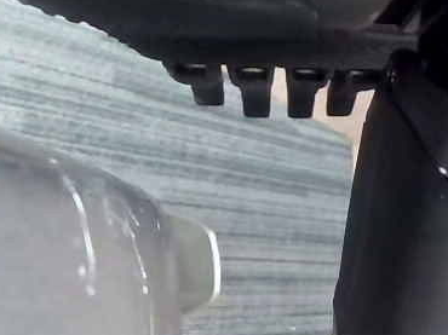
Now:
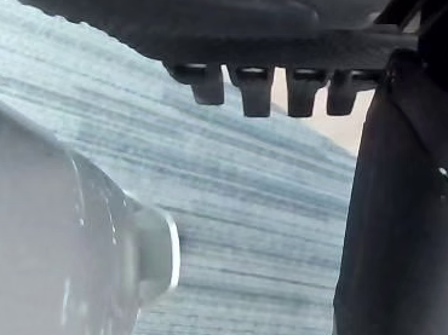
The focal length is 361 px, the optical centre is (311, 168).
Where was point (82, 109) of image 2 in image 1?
[24, 99]
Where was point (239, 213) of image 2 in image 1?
[213, 196]
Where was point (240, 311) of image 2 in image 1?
[227, 297]
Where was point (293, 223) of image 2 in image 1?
[272, 201]
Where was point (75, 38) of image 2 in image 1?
[7, 22]
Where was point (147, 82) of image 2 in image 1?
[94, 65]
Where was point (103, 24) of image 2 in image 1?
on the gripper
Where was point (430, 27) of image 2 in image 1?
on the gripper
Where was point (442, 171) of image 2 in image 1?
on the gripper
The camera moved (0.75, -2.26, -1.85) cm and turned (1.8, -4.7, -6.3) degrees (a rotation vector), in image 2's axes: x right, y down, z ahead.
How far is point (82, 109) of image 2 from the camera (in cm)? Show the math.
Same point in image 1: (24, 99)
Lens distortion: small
Corrected for the turn = (24, 99) rotated by (-1.8, 4.7, 6.3) degrees = (79, 87)
Disparity in y = 87 - 109 = -22 px
Pixels from centre = 87 - 168 = -81 px
Depth = (focal length * move down - pixels from centre * move ahead) / disparity = (361 * (-2.26) - (-81) * (-1.85)) / (-22) = (-815.86 - 149.85) / (-22) = -965.71 / (-22) = 43.9 cm
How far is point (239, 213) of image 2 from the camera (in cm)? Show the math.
Same point in image 1: (213, 196)
Lens distortion: small
Corrected for the turn = (213, 196) rotated by (-1.8, 4.7, 6.3) degrees = (241, 198)
Disparity in y = 198 - 213 = -15 px
Pixels from centre = 198 - 168 = 30 px
Depth = (focal length * move down - pixels from centre * move ahead) / disparity = (361 * (-2.26) - 30 * (-1.85)) / (-15) = (-815.86 - (-55.5)) / (-15) = -760.36 / (-15) = 50.7 cm
